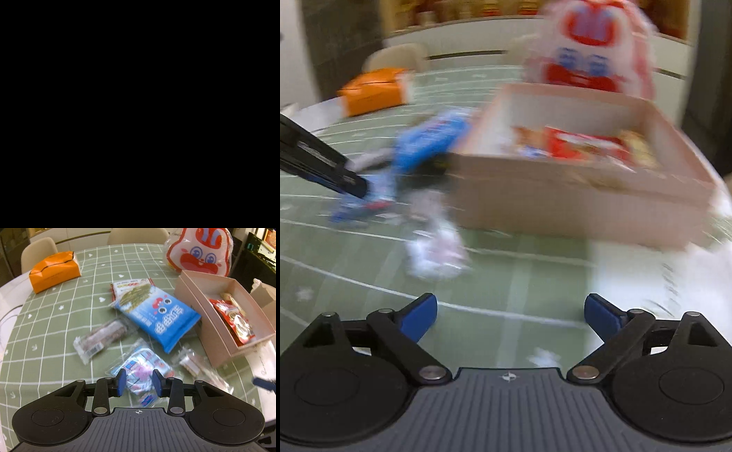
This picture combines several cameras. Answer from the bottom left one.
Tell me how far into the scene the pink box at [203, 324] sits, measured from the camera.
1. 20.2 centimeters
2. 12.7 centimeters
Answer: 1
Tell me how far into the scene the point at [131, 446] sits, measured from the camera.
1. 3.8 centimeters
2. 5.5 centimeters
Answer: 1
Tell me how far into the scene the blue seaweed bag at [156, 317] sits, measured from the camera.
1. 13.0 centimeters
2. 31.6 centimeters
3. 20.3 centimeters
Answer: 3
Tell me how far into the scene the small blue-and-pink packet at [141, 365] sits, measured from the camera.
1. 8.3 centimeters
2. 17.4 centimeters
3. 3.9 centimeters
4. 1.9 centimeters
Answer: 2
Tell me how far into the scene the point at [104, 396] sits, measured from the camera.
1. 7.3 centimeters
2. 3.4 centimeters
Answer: 1
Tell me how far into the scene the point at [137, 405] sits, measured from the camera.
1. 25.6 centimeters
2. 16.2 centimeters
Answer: 2
